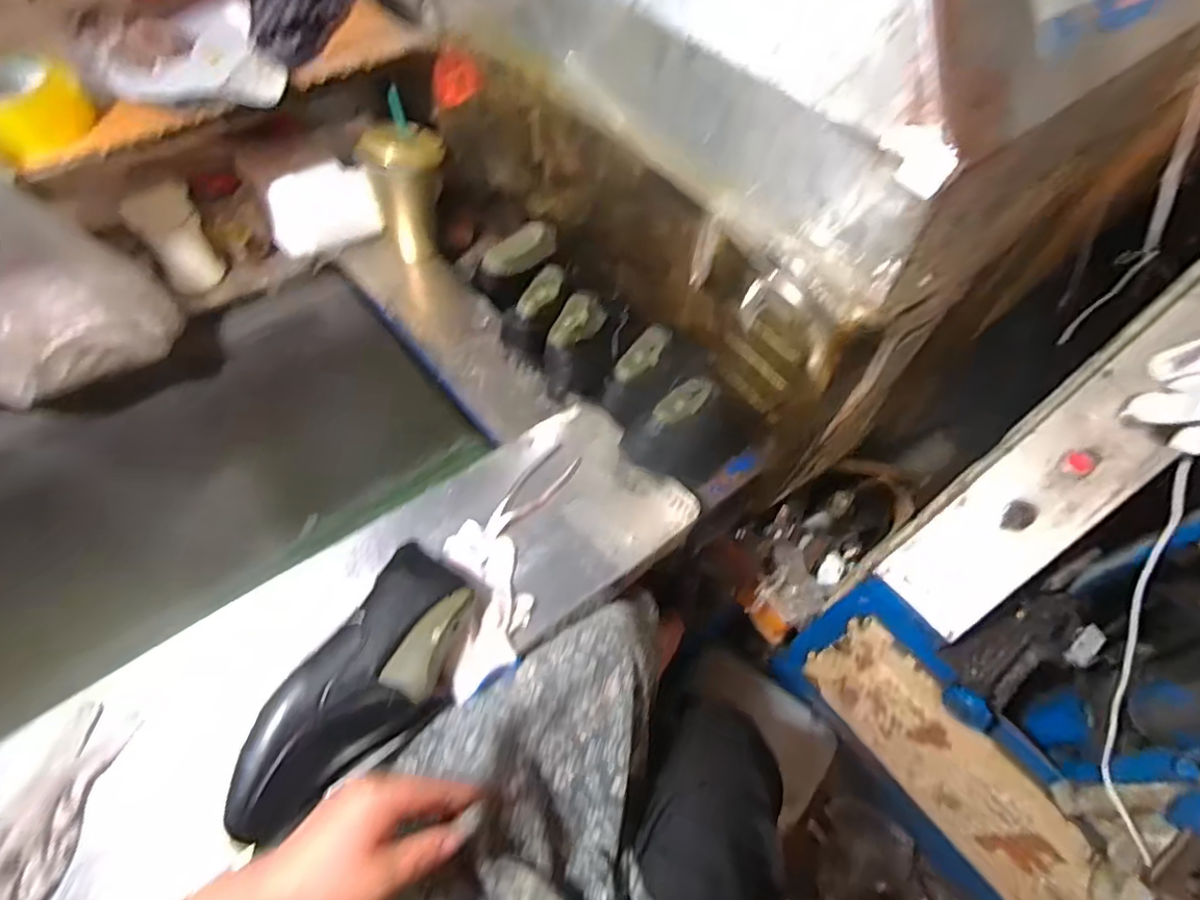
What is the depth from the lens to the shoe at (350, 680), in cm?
57.0
